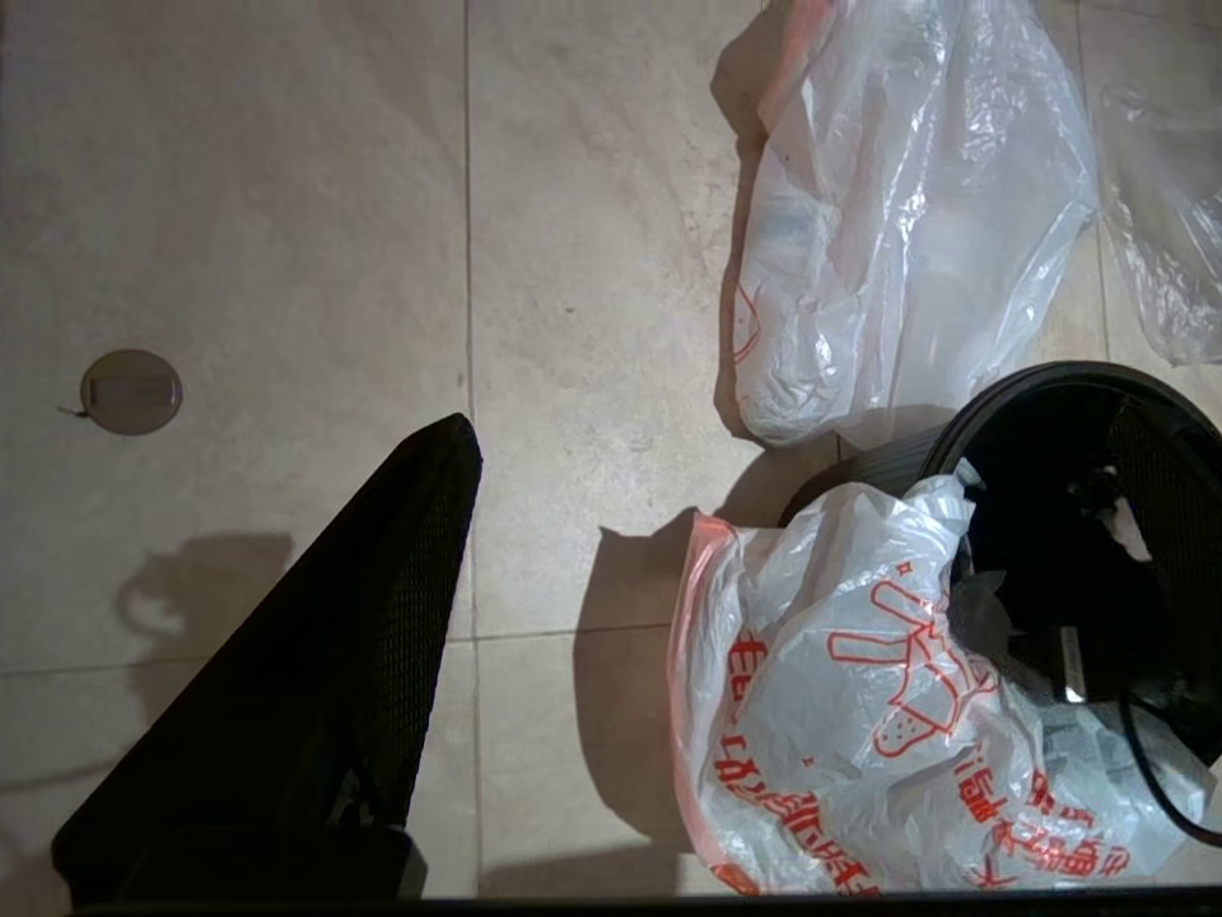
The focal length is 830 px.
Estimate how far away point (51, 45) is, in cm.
56.0
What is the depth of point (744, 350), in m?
0.65
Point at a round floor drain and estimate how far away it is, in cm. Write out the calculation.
Pixel: (130, 380)
Opposite edges: (131, 350), (131, 434)
Span in pixels = 434 - 350 = 84 px
Physical span ≈ 5.8 cm
Distance from the camera = focal length × physical span / span in pixels = 830 × 5.8 / 84 = 57.3 cm
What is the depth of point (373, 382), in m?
0.61
